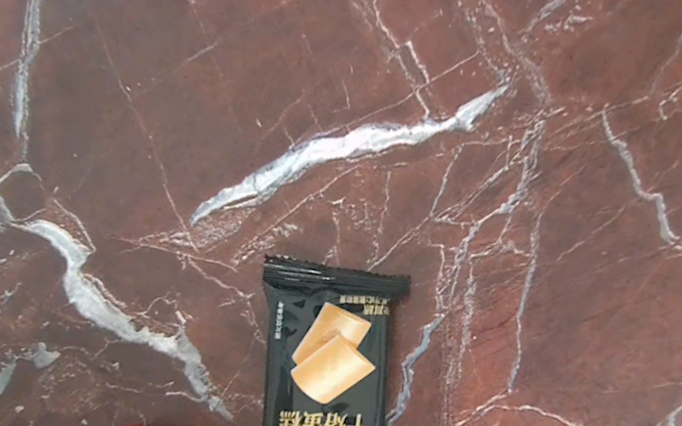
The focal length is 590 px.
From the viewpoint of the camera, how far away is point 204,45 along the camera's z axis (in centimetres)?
25.9

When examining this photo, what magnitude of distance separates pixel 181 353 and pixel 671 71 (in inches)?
8.35

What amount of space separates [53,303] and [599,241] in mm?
215

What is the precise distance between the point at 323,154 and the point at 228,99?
4.5 cm

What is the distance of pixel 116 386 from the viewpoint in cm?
23.4

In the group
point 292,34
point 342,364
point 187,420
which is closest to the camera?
point 342,364

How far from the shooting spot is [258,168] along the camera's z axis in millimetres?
244

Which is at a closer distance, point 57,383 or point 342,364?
point 342,364

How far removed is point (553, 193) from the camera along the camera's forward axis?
220 millimetres

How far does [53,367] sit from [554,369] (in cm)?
19.5

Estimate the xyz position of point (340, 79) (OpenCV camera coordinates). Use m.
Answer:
(0.001, -0.048, 0.245)

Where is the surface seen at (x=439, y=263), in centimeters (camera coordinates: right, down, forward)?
(3.8, 1.8, 22.2)

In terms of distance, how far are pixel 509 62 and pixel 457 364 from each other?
0.11 meters

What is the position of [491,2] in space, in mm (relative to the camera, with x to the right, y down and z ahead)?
(60, -75, 241)

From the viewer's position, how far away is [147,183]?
25.0 cm

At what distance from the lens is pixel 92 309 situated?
242 millimetres

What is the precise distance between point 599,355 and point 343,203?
4.31 inches

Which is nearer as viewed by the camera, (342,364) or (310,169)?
(342,364)

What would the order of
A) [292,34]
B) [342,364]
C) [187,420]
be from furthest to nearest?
[292,34] → [187,420] → [342,364]

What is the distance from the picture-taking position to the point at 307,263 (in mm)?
226

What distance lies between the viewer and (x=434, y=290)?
22.0cm

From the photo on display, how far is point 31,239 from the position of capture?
25.4 cm

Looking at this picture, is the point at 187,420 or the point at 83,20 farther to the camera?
the point at 83,20
